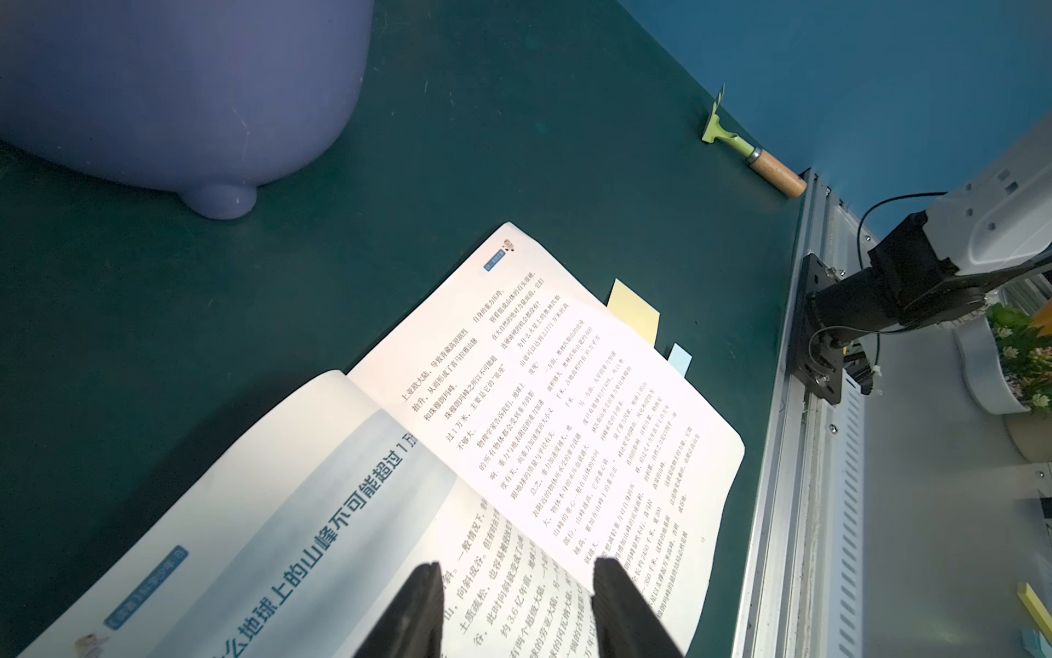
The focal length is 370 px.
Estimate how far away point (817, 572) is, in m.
0.295
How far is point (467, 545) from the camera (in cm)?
16.8
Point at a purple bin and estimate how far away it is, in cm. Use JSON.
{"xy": [188, 97], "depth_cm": 13.9}
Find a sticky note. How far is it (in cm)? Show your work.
Location: (637, 313)
Edge pixels: (611, 292), (657, 331)
Apparent size = sqrt((657 - 611)**2 + (331 - 292)**2) = 60 px
Actual size ~ 4.9 cm
Distance from the camera = focal length * actual size / apparent size = 370 * 4.9 / 60 = 30.2 cm
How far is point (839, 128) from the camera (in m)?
0.498
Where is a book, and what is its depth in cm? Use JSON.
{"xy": [513, 446], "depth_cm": 21.7}
